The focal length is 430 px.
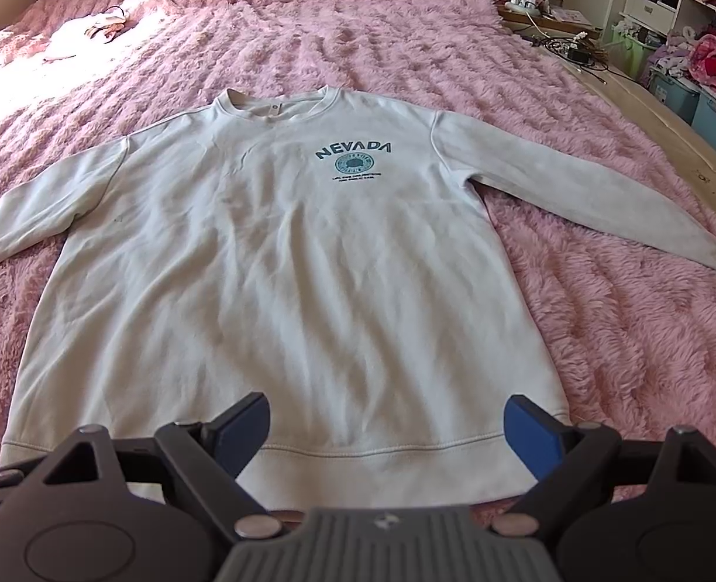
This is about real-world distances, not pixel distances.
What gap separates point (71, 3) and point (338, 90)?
159.5 cm

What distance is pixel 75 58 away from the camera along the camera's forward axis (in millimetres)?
1028

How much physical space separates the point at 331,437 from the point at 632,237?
402mm

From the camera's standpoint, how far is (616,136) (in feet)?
2.144

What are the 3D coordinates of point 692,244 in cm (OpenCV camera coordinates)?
(41.3, -6.0, 42.9)

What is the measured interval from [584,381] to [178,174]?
1.668ft

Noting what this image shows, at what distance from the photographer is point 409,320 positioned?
371 mm

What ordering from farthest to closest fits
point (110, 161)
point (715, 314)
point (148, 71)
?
point (148, 71), point (110, 161), point (715, 314)

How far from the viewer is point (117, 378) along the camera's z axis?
1.051ft

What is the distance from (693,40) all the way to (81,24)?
279.1 centimetres

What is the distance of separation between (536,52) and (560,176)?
0.790 meters

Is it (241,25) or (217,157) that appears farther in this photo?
(241,25)

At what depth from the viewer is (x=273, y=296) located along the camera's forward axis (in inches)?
15.05

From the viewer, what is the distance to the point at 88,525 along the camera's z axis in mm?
51

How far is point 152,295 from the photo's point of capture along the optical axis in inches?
14.73

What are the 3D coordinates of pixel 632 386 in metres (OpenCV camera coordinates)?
(0.237, 0.083, 0.323)

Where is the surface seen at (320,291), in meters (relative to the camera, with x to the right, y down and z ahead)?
(-0.033, 0.000, 0.388)

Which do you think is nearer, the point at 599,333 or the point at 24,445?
the point at 24,445

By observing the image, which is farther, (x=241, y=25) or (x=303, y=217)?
(x=241, y=25)

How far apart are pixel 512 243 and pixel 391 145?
0.224 m

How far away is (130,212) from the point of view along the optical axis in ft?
1.529

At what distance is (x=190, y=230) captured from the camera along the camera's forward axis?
1.442 ft

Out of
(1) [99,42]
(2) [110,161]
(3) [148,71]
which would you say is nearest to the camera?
(2) [110,161]
